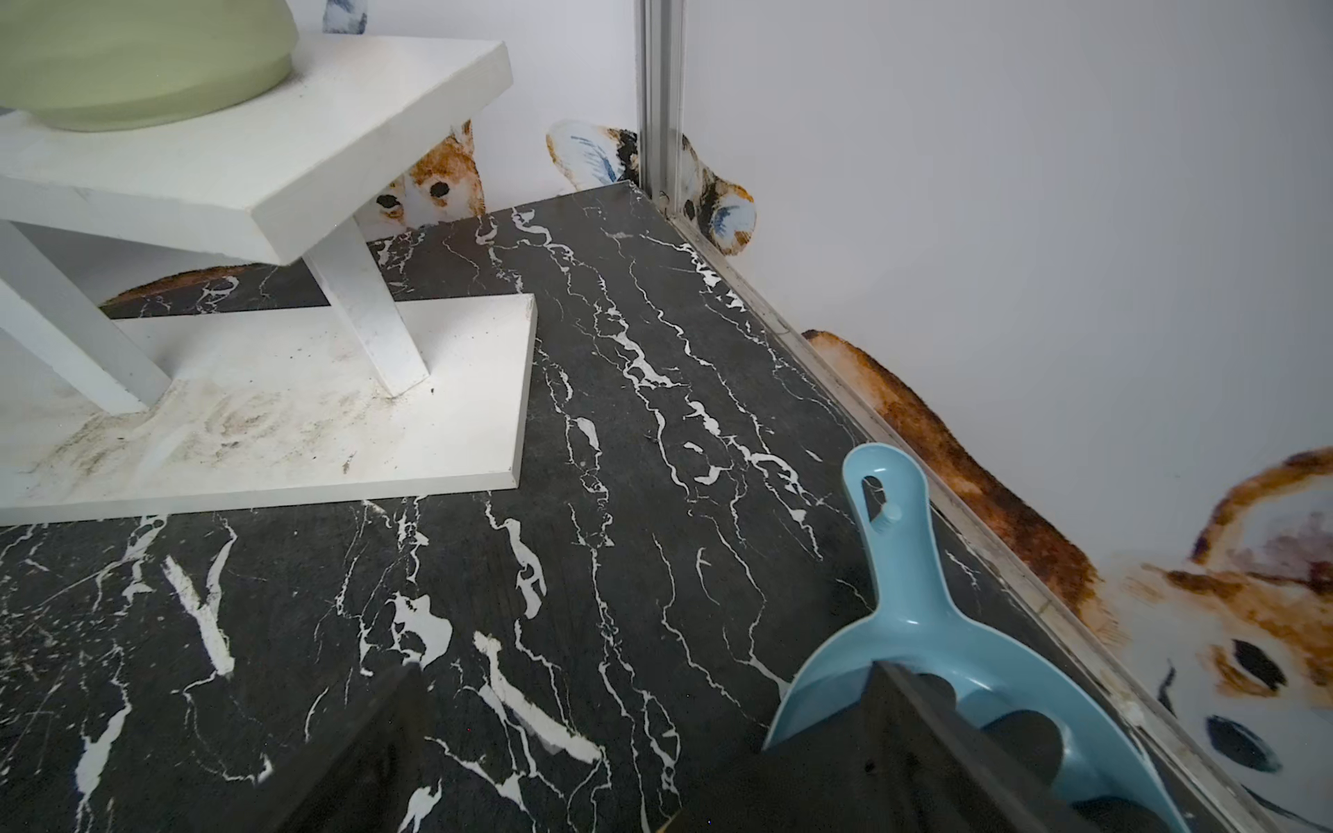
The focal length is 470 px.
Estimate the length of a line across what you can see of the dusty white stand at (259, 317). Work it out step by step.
True span: about 17.8 cm
Edge pixels: (245, 104), (273, 504)
Span in pixels = sqrt((273 - 245)^2 + (504 - 104)^2) = 401 px
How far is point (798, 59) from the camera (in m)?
0.327
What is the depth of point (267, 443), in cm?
26.5
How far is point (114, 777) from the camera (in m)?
0.184
